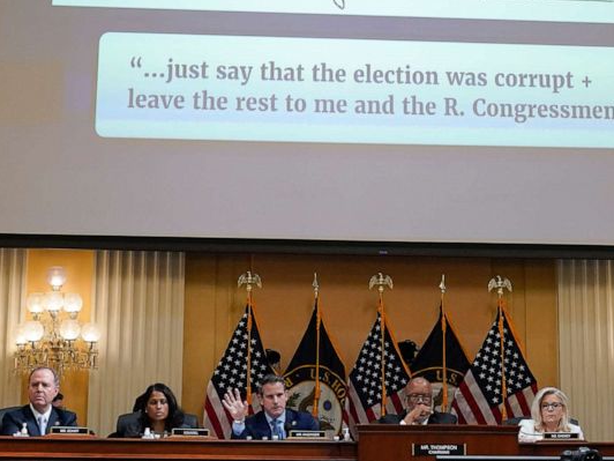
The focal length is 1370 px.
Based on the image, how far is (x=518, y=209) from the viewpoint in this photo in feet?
30.2

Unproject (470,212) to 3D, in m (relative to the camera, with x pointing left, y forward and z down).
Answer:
(-1.10, 9.17, -0.12)

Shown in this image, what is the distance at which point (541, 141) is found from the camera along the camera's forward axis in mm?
9196

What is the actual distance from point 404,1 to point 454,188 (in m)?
1.33

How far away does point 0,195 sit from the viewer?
356 inches

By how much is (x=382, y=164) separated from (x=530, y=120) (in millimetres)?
1056

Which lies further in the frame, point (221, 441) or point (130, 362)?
point (130, 362)

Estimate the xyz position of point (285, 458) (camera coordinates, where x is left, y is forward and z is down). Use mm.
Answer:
(102, 6746, 1109)

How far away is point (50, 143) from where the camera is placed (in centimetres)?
907

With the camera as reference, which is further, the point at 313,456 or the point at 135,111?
the point at 135,111

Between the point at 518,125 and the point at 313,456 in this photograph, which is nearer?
the point at 313,456

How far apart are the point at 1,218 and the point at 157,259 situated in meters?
1.17

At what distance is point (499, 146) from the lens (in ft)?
30.1

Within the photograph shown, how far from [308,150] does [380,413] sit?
6.00 feet

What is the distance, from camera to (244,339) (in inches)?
364

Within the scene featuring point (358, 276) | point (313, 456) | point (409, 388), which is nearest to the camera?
point (313, 456)

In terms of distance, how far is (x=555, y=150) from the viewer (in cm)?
920

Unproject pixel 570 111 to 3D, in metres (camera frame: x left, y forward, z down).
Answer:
(-1.79, 9.20, -0.81)

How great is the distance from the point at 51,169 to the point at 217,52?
133cm

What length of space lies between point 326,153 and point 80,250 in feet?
5.93

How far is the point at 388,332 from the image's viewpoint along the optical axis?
944 cm

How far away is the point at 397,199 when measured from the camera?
30.0ft

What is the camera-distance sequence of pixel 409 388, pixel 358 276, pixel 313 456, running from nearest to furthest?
pixel 313 456 < pixel 409 388 < pixel 358 276
